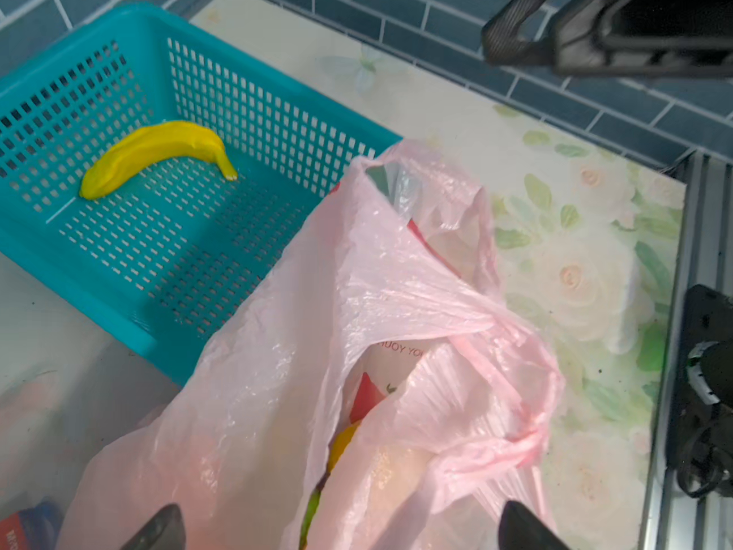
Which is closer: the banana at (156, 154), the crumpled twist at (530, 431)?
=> the crumpled twist
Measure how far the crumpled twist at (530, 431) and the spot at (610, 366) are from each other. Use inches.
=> 12 inches
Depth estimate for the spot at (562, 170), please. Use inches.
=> 20 inches
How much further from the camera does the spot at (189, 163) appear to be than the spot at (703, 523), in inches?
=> 4 inches
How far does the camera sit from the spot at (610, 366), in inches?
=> 16 inches
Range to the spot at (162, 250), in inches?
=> 15 inches
